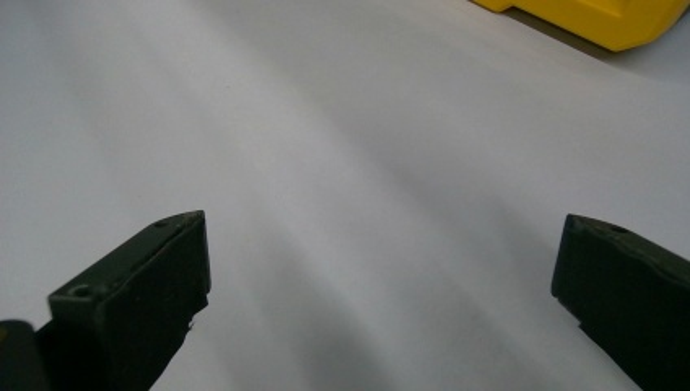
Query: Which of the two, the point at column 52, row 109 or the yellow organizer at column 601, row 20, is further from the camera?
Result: the point at column 52, row 109
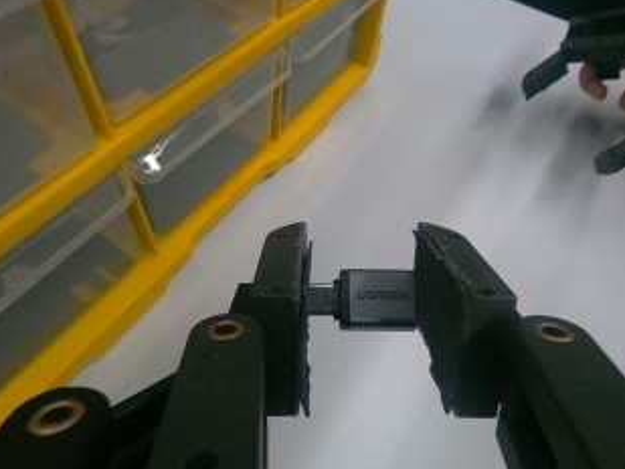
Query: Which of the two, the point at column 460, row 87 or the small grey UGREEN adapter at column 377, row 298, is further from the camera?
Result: the point at column 460, row 87
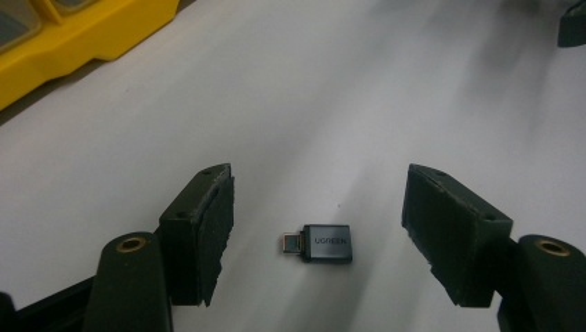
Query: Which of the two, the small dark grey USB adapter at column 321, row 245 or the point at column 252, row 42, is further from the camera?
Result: the point at column 252, row 42
